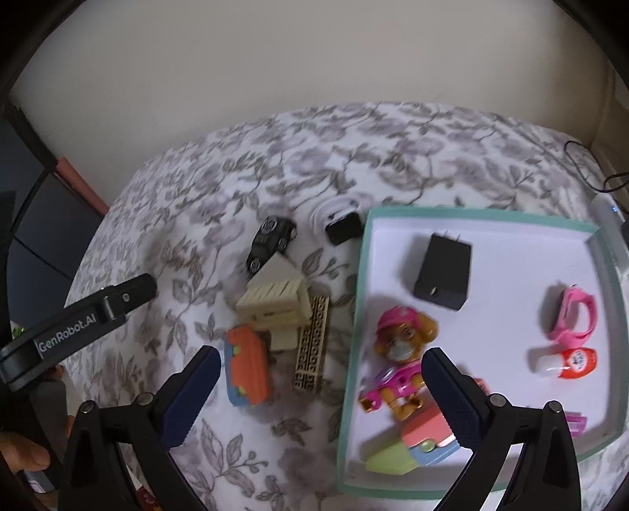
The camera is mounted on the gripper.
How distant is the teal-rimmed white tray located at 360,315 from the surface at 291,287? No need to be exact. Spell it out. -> five centimetres
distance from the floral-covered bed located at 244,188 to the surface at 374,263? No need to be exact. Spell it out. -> twenty-three centimetres
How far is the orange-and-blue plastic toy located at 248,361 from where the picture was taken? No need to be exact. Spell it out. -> eighteen centimetres
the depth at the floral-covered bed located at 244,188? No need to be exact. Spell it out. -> thirty-two centimetres
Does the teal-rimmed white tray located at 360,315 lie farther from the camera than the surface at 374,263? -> no
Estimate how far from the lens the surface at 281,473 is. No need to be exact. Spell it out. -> fifteen centimetres
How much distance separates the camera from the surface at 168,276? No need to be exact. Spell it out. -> twenty-nine centimetres
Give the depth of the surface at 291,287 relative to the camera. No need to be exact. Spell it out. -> eighteen centimetres
